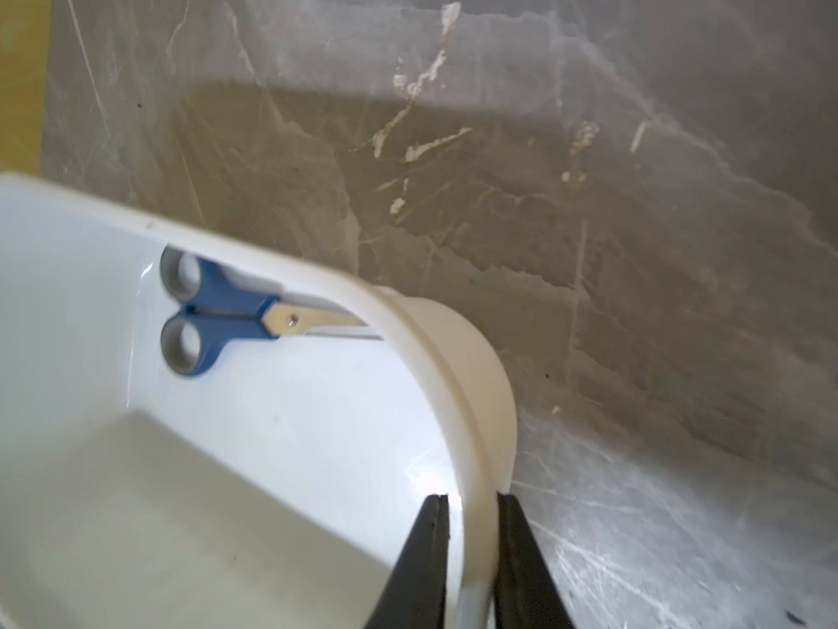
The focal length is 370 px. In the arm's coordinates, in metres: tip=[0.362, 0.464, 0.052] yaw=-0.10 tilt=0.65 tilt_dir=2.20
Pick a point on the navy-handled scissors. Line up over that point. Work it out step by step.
Navy-handled scissors: pixel (223, 313)
Where the gripper would land: (515, 460)
Offset right in the image ≈ -0.152 m
Offset up in the image ≈ 0.044 m
Image right, in the arm's axes = (cos(yaw), sin(yaw)) = (cos(-0.10), sin(-0.10)) = (0.995, -0.100)
Image up, in the arm's axes = (-sin(yaw), cos(yaw)) = (0.100, 0.995)
Move = offset right × image right + offset up × image up = -0.152 × (0.995, -0.100) + 0.044 × (0.100, 0.995) = (-0.147, 0.059) m
New position = tip + move = (0.362, 0.464) + (-0.147, 0.059) = (0.215, 0.523) m
Distance to move = √((-0.147)² + 0.059²) = 0.158 m
Lined up before the move (within 0.02 m)? 0.158 ≥ 0.02, so no
